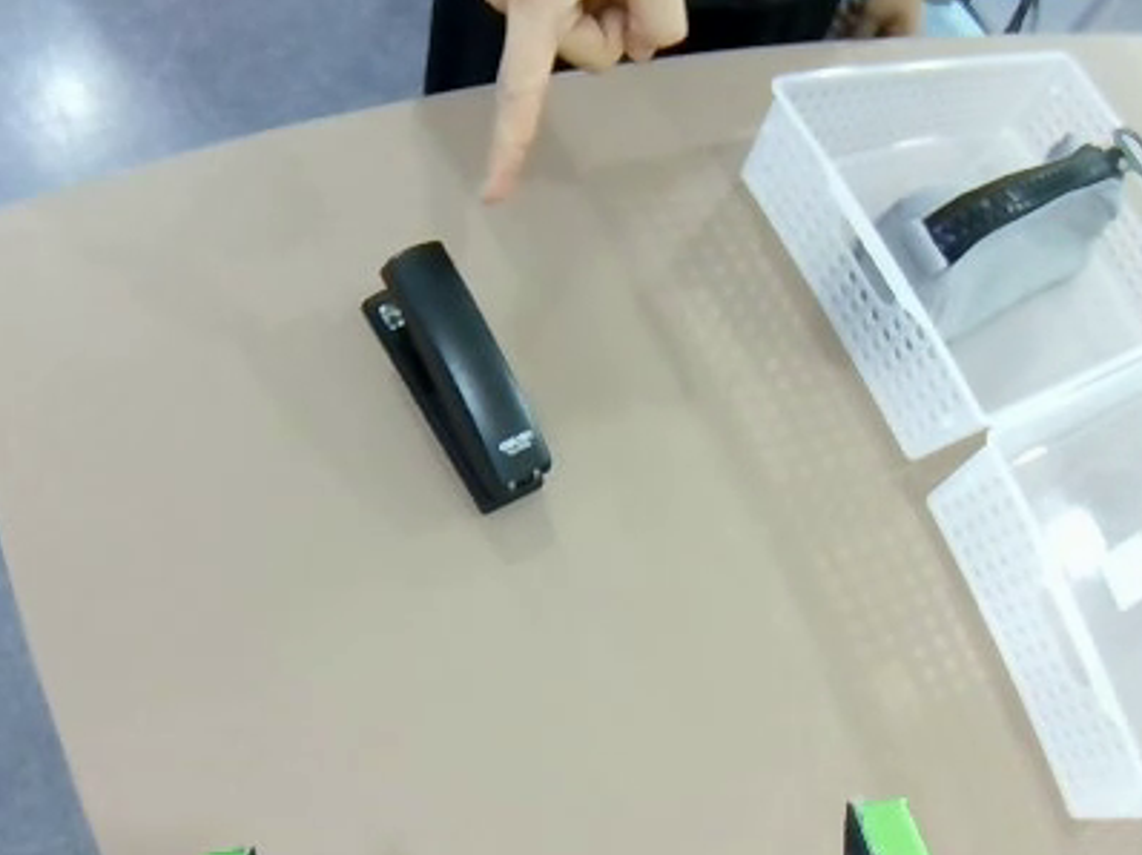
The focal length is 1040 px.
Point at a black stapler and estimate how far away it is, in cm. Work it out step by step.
Pixel: (428, 325)
Endpoints: (391, 258), (526, 491)
Apparent span = √((526 − 391)² + (491 − 258)²) = 269 px
Actual span ≈ 11.8 cm
Depth = focal length × actual span / apparent span = 1040 × 11.8 / 269 = 45.6 cm
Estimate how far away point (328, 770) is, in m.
0.423
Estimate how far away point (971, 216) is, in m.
0.475
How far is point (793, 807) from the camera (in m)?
0.454
